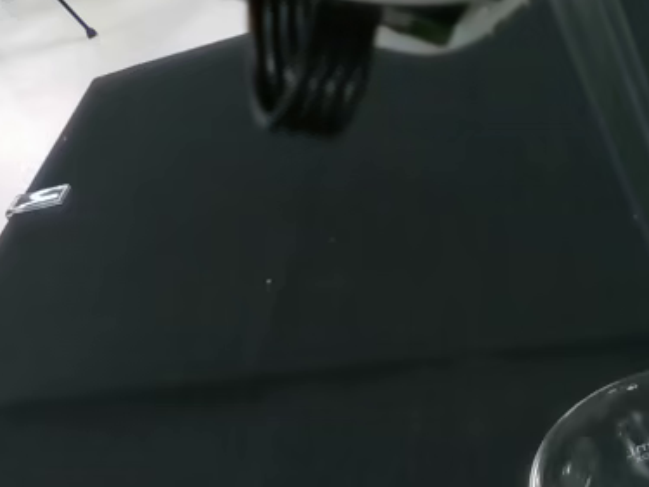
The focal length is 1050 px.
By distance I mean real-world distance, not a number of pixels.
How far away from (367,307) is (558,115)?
14.6 centimetres

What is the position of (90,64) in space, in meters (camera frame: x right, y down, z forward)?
(-0.612, -0.467, 2.777)

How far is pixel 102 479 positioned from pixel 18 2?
122.47 inches

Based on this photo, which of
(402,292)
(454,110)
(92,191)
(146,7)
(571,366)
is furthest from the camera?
(146,7)

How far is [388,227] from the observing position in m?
0.531

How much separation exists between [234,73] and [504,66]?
20.3 centimetres

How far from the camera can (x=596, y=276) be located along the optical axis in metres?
0.451

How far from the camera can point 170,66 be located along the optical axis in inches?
30.53

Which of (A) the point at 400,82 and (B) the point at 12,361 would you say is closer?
(B) the point at 12,361

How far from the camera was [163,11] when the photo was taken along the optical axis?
283.7 centimetres

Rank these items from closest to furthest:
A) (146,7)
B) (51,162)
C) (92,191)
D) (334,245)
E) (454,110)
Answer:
(334,245) → (454,110) → (92,191) → (51,162) → (146,7)

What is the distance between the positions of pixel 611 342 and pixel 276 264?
0.616 feet

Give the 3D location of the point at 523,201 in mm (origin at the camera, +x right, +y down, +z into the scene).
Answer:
(93, -19, 506)

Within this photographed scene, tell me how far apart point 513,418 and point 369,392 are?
67mm

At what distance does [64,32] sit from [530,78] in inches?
103.13

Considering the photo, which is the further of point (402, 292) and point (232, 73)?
point (232, 73)

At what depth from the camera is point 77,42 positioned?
9.580 ft

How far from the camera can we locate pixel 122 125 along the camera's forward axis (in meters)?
0.735

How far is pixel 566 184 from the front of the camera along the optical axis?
0.503 m

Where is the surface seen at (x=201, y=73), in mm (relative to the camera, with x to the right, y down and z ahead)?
(-86, -119, 745)

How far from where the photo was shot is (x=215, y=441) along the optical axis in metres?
0.466

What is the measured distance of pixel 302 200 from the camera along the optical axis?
58.0cm

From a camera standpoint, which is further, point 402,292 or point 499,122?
point 499,122
